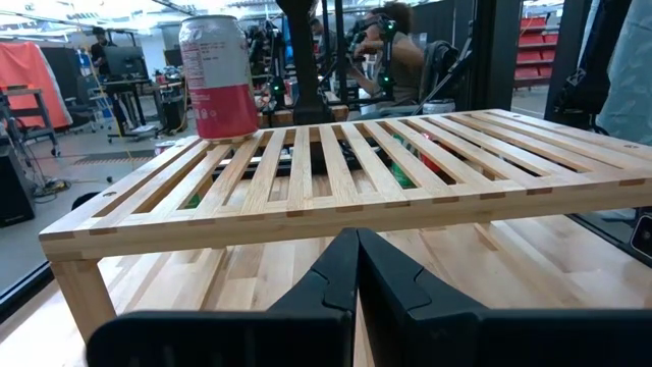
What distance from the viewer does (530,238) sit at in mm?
449

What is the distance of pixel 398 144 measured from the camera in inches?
11.63

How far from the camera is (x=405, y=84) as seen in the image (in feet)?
6.322

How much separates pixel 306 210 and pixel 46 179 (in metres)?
4.757

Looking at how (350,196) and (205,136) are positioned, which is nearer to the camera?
(350,196)

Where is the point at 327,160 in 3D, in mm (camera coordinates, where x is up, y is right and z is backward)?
(21, -1, -266)

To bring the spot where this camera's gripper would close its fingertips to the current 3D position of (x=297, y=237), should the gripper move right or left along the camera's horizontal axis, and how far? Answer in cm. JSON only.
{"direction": "left", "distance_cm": 2.8}

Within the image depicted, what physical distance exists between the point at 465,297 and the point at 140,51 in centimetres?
604.5

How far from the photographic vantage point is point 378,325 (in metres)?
0.078

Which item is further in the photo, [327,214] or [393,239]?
[393,239]

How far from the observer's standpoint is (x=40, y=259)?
2250 mm

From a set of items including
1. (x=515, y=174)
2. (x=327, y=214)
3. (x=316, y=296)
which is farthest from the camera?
(x=515, y=174)

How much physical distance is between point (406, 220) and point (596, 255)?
36.2 centimetres

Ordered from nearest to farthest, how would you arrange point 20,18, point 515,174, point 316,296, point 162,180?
point 316,296 < point 515,174 < point 162,180 < point 20,18

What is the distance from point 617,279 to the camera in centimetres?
36.1

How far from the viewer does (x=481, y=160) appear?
237 mm

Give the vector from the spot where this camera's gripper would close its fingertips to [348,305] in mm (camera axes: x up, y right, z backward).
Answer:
(-3, -6, 50)

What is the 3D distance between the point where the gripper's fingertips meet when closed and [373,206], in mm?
79

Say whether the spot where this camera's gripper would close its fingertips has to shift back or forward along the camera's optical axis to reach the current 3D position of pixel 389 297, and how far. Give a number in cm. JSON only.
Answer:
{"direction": "back", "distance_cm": 4.2}

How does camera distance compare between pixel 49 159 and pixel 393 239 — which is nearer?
pixel 393 239

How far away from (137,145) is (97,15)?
73.76 inches

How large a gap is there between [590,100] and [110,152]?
551.1 centimetres

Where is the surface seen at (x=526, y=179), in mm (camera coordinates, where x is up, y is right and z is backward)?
(4, 123, -203)

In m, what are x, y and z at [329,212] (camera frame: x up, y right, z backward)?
(-0.015, 0.001, -0.188)

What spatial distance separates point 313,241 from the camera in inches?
19.21

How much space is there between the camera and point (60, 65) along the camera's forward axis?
4948 mm

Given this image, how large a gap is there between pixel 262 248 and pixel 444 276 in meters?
0.252
